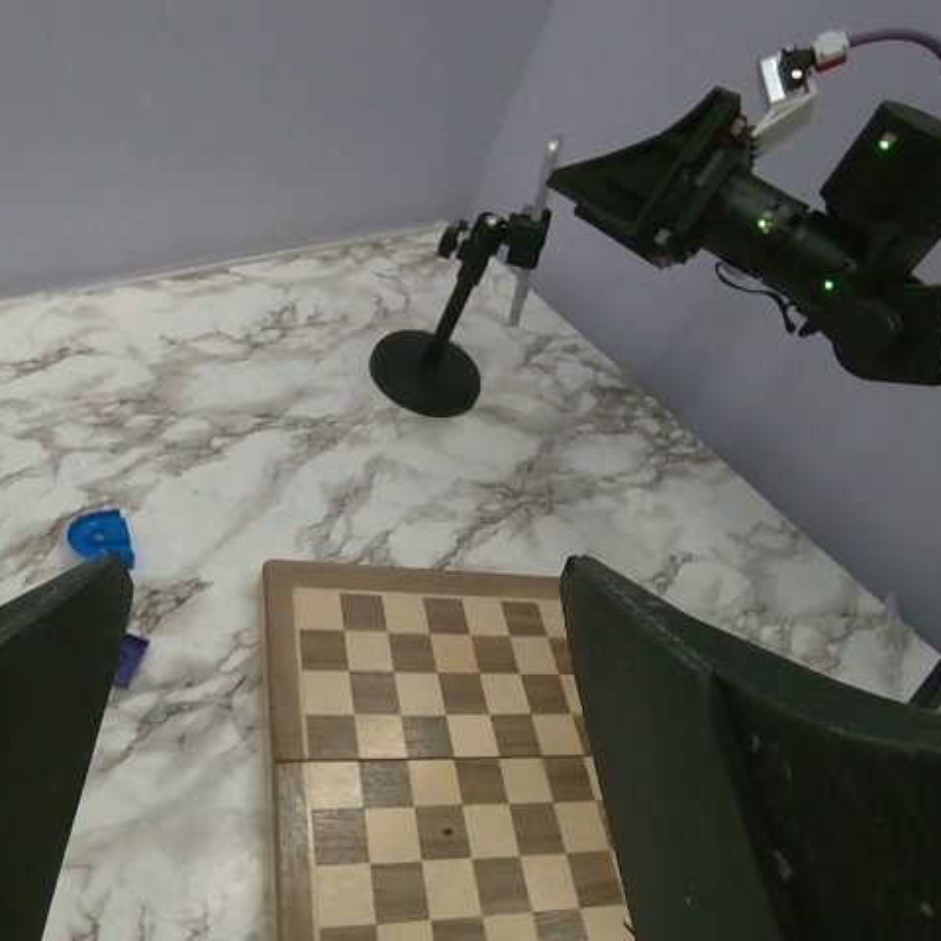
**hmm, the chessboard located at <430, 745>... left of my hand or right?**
The chessboard located at <430, 745> lies to the gripper's right.

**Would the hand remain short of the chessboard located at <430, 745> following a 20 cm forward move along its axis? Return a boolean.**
False

